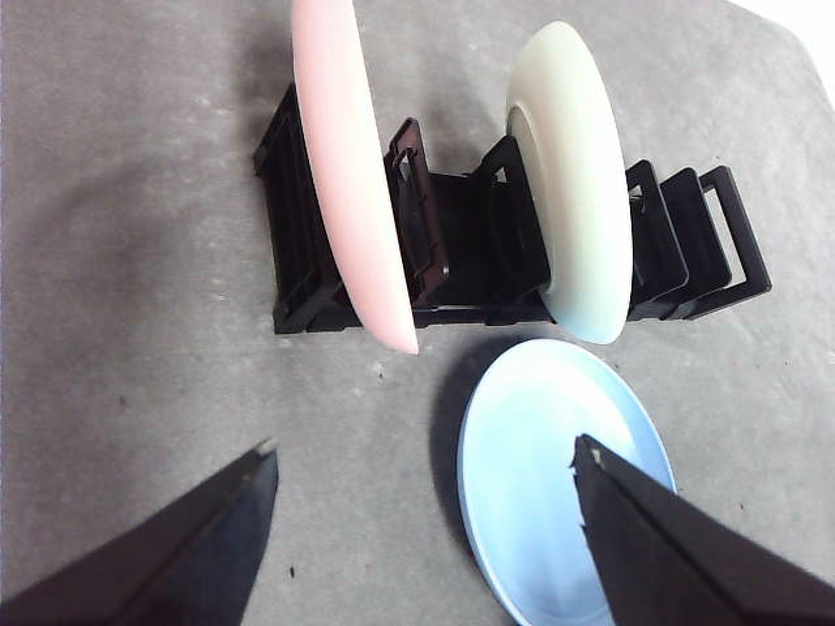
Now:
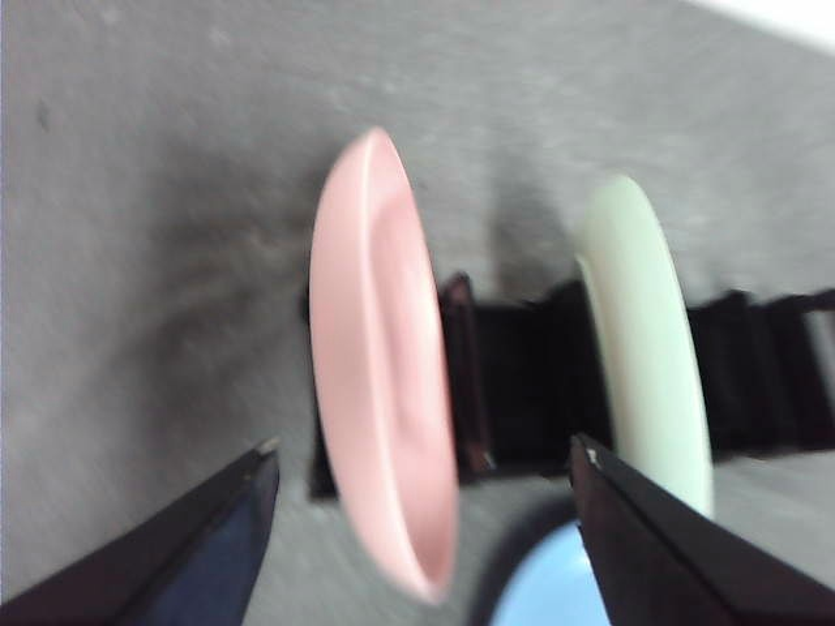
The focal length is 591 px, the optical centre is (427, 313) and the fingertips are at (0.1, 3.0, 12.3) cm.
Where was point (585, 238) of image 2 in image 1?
[523, 81]
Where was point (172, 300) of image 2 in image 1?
[130, 149]
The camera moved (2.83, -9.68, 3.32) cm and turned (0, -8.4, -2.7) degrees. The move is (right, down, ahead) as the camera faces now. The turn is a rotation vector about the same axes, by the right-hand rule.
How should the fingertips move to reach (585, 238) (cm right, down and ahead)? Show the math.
Same point in image 1: (523, 81)
Lens distortion: small
Without the rotation = (523, 81) rotated by (0, 8.4, 2.7) degrees = (626, 79)
Shift in y = 79 - 238 = -159 px
Pixels from centre = 79 - 313 = -234 px
Depth = (focal length * move down - pixels from centre * move ahead) / shift = (591 * (-9.68) - (-234) * 3.32) / (-159) = (-5720.88 - (-776.88)) / (-159) = -4944 / (-159) = 31.1 cm
Right of the camera = (x - centre x) * depth / focal length = (585 - 427) * 31.1 / 591 = 8.3 cm
Down from the camera = (y - centre y) * depth / focal length = (238 - 313) * 31.1 / 591 = -3.9 cm
From the fingertips = (right, down, depth) - fingertips = (8.3, -3.9, 31.1) - (0.1, 3.0, 12.3) = (8.2, -6.9, 18.8) cm
Between the fingers? no
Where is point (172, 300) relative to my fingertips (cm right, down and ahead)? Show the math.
Same point in image 1: (130, 149)
Lens distortion: small
Without the rotation = (130, 149) rotated by (0, 8.4, 2.7) degrees = (239, 147)
Shift in y = 147 - 300 = -153 px
Pixels from centre = 147 - 313 = -166 px
Depth = (focal length * move down - pixels from centre * move ahead) / shift = (591 * (-9.68) - (-166) * 3.32) / (-153) = (-5720.88 - (-551.12)) / (-153) = -5169.76 / (-153) = 33.8 cm
Right of the camera = (x - centre x) * depth / focal length = (172 - 427) * 33.8 / 591 = -14.6 cm
Down from the camera = (y - centre y) * depth / focal length = (300 - 313) * 33.8 / 591 = -0.7 cm
From the fingertips = (right, down, depth) - fingertips = (-14.6, -0.7, 33.8) - (0.1, 3.0, 12.3) = (-14.7, -3.7, 21.5) cm
Between the fingers? no
